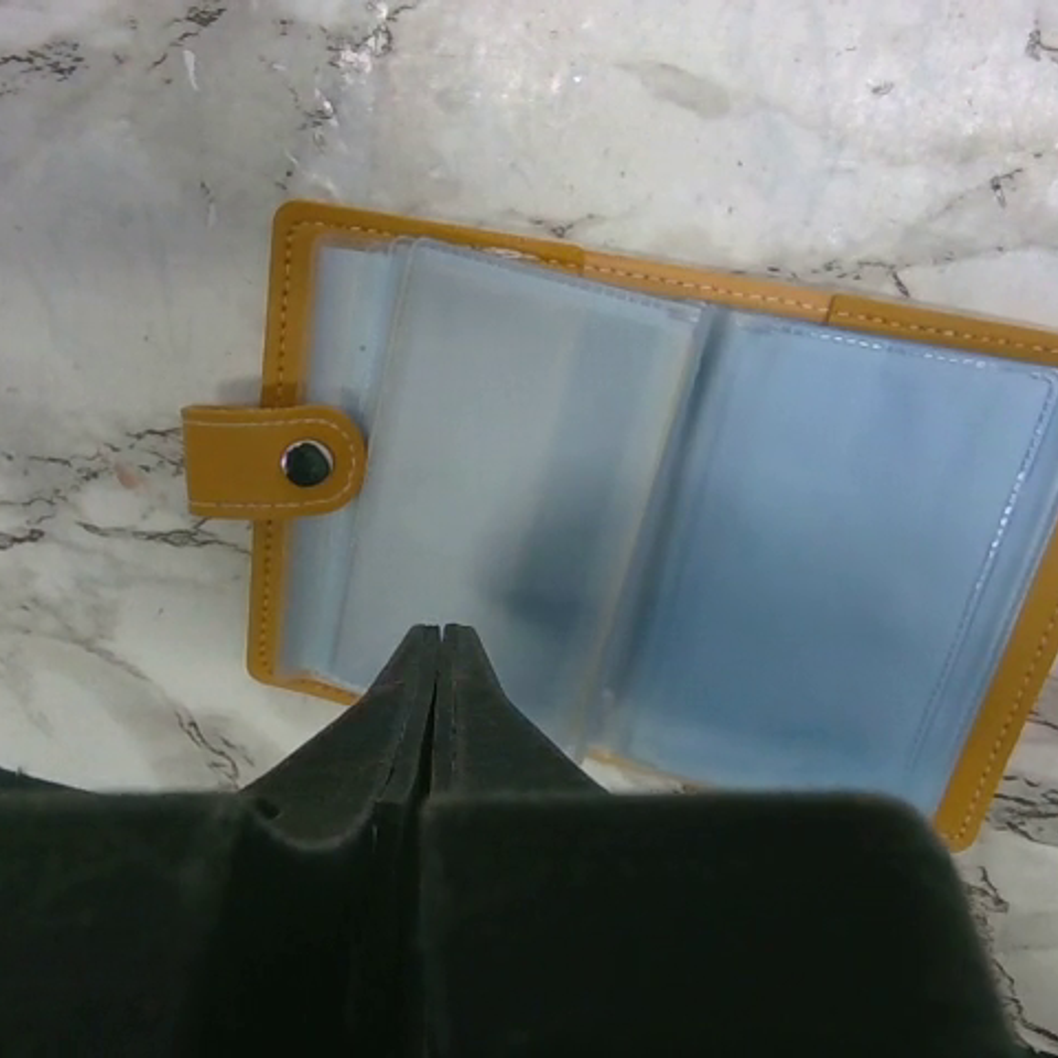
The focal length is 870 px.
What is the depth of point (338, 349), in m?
0.167
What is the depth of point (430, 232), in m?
0.159
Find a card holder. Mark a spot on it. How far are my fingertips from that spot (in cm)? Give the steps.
Where the fingertips would meet: at (444, 648), depth ≈ 14.9 cm
Card holder: at (765, 534), depth ≈ 15.8 cm
Ahead = object depth - fingertip depth = 15.8 - 14.9 = 0.9 cm
Right of the fingertips ≈ 5.8 cm
Down from the fingertips ≈ -2.0 cm
Total distance = √(ahead² + right² + down²) = √(0.9² + 5.8² + (-2.0)²) = 6.2 cm
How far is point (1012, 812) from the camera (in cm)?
17.9
